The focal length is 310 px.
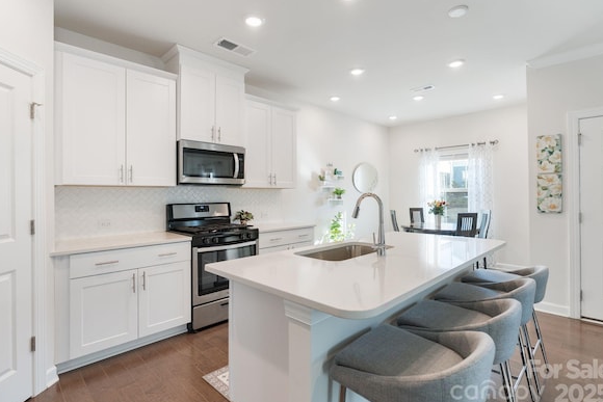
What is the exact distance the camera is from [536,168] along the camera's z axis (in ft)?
11.4

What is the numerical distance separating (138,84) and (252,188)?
5.66ft

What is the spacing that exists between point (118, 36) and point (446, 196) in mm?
5612

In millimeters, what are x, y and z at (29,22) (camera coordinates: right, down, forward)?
(-1808, -1189, 2056)

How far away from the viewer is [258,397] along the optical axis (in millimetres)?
1581

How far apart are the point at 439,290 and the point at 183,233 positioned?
235 centimetres

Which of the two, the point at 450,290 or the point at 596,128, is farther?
the point at 596,128

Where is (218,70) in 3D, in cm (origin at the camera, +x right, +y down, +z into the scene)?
(-89, -142, 335)

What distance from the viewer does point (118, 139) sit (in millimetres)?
2727

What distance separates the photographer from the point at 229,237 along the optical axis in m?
3.19

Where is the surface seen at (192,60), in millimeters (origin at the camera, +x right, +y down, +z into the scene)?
(-1102, -1423, 3139)

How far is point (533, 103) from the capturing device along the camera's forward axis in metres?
3.49

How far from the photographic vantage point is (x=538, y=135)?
3476 millimetres

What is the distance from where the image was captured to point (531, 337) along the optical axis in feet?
9.33

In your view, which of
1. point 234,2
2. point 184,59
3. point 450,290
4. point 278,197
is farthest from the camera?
point 278,197

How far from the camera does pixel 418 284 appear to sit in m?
1.33

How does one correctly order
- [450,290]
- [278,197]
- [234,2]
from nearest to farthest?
[450,290] → [234,2] → [278,197]

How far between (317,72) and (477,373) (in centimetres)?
347

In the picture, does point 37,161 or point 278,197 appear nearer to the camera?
point 37,161

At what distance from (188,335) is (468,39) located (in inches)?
153

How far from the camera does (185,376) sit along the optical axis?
227 cm

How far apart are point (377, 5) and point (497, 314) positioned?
2.30m

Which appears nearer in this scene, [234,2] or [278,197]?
[234,2]
